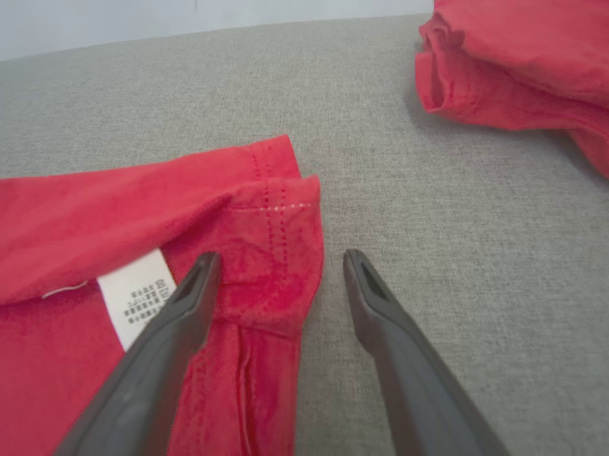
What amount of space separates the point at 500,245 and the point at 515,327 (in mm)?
34

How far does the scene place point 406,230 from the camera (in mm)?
131

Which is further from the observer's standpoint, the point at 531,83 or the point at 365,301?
the point at 531,83

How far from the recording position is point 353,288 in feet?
0.311

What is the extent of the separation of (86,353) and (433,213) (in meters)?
0.147

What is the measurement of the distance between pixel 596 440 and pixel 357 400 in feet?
0.234

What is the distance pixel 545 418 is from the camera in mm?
89

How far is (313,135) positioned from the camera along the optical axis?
6.86 inches

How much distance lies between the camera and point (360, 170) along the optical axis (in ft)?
0.507

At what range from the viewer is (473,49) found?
13.4 cm

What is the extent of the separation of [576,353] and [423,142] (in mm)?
112

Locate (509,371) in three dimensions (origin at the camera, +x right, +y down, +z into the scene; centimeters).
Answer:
(6.6, 4.6, 9.8)

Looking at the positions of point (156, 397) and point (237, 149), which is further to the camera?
point (237, 149)

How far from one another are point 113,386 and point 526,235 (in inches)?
5.86

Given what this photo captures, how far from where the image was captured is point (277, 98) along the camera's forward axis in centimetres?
20.3

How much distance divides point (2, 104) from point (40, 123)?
69 mm

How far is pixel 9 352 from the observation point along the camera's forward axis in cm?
10.5

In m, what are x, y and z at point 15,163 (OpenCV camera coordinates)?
(-0.171, -0.039, 0.175)

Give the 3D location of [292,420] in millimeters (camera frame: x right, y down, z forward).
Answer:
(-4, 60, 92)

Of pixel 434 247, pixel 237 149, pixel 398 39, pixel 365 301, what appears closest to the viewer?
pixel 365 301

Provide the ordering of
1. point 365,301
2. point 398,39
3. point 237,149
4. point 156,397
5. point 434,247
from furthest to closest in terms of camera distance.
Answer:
point 398,39, point 237,149, point 434,247, point 365,301, point 156,397

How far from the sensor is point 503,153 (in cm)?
15.8
